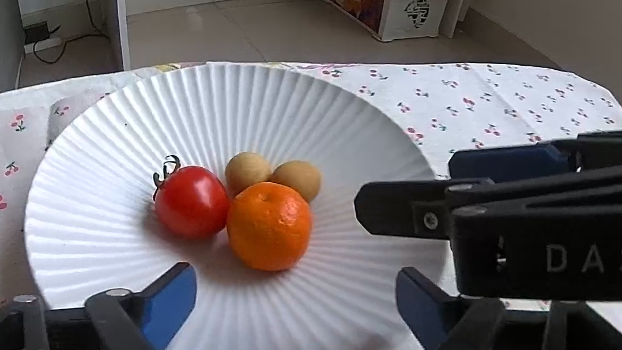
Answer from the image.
> Please say whether the red tomato at (192,199) appears left or right of the white ribbed plate at (310,324) in the photo.
A) left
B) right
A
> Would a 7 cm gap between the fingers be too small for the red tomato at (192,199)?
A) Yes
B) No
B
> Within the camera frame, is the white ribbed plate at (310,324) situated up or down from the red tomato at (192,199)?
A) up
B) down
B
